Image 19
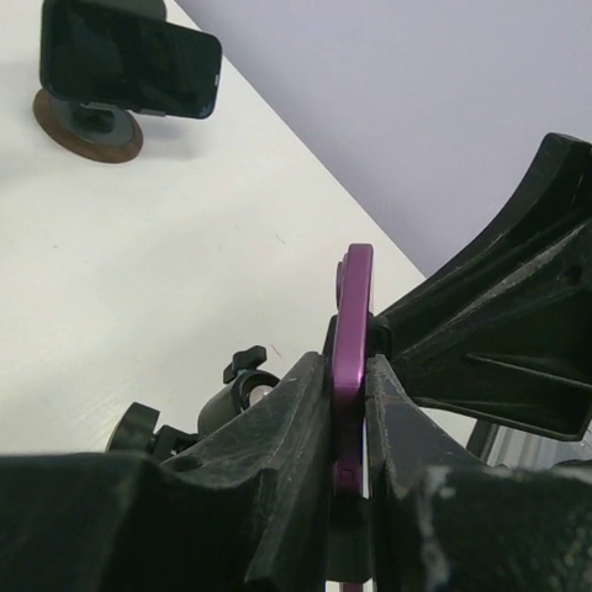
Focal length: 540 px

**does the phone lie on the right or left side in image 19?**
Left.

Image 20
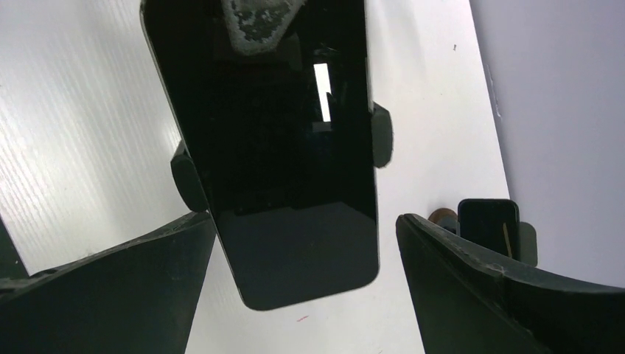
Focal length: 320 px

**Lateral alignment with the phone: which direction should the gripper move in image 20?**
Right.

